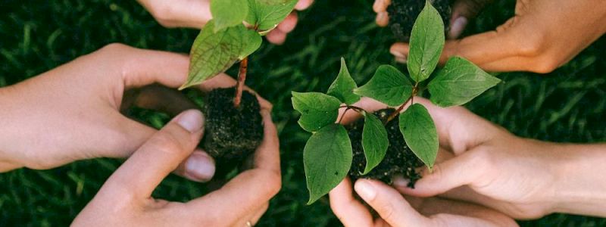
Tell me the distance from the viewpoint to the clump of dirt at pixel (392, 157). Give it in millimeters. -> 556
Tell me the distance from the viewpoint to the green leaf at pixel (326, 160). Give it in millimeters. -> 465
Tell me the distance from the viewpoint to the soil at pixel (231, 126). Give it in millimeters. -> 558
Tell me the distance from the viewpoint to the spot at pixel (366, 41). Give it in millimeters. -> 722
